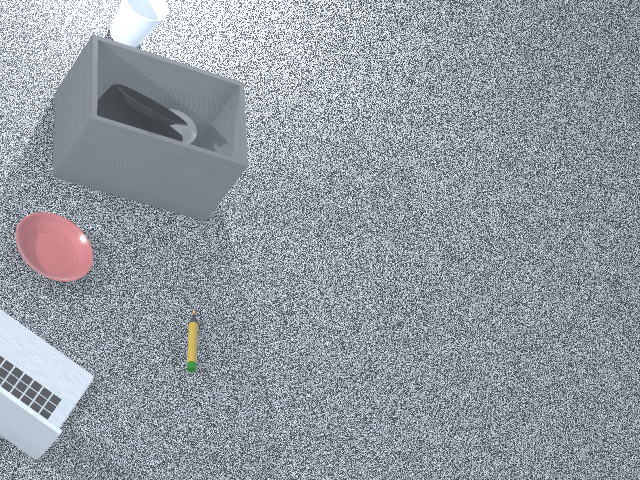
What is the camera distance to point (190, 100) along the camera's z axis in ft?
14.077

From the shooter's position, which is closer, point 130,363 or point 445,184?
point 130,363

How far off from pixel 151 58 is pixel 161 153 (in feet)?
0.640

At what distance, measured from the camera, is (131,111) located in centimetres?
420.3

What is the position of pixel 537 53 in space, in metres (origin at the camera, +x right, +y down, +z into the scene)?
(0.468, -0.401, 5.057)

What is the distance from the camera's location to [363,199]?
450.8 cm

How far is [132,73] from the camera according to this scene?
422.7 centimetres

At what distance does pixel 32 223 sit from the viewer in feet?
13.239

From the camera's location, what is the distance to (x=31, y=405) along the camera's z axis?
12.482ft

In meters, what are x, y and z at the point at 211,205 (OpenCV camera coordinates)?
(-0.195, -0.062, 4.229)

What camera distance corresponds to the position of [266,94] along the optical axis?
4551mm

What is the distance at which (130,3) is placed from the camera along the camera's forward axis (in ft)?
14.542

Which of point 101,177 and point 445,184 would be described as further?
point 445,184

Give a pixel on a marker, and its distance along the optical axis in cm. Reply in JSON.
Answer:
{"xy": [192, 344], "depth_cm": 405.1}

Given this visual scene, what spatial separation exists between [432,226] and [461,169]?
19.5 cm

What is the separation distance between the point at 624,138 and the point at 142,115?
1269mm

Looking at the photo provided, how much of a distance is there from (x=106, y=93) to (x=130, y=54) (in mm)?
83

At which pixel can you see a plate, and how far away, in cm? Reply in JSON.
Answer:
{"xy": [150, 107], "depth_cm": 421.9}
